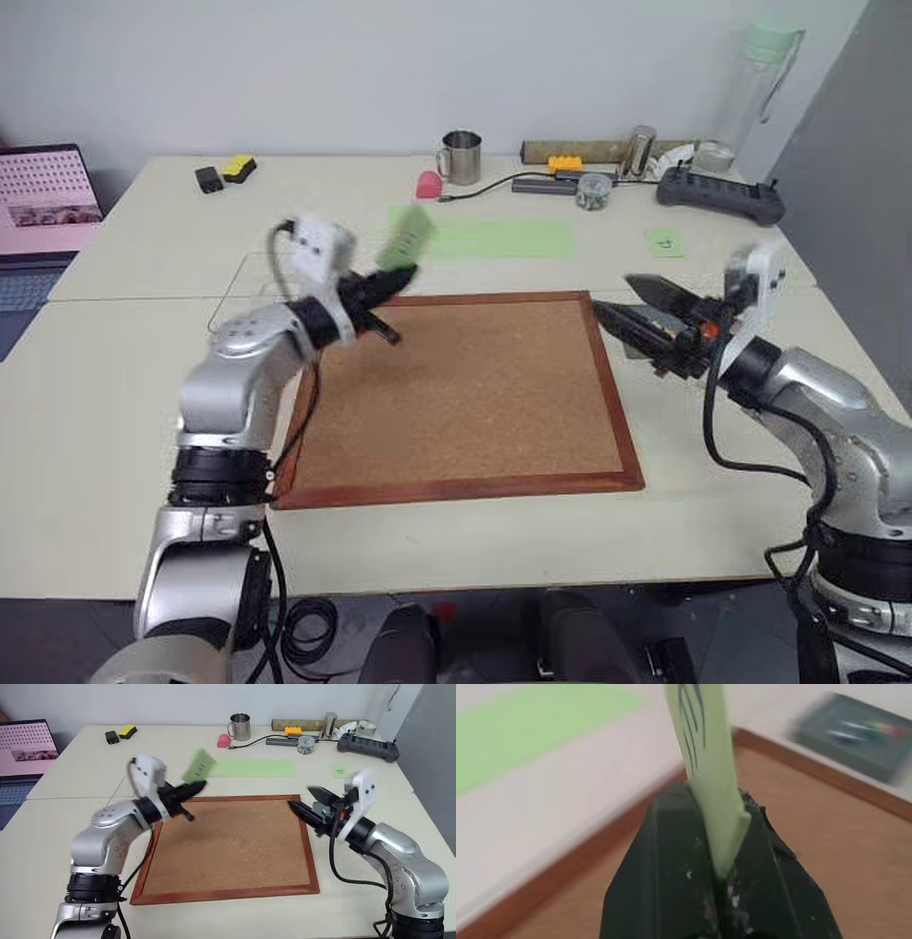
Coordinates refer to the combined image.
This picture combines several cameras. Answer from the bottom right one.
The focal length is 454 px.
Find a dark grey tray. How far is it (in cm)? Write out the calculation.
Pixel: (858, 733)
Edge pixels: (809, 711), (911, 757)
Size in the image = √((911 - 809)² + (757 - 711)²) = 112 px
True size ≈ 8.9 cm
Depth = focal length · true size / size in the image = 454 · 8.9 / 112 = 36.1 cm
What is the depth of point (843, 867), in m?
0.243
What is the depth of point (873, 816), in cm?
28.0
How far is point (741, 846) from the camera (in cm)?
6.7
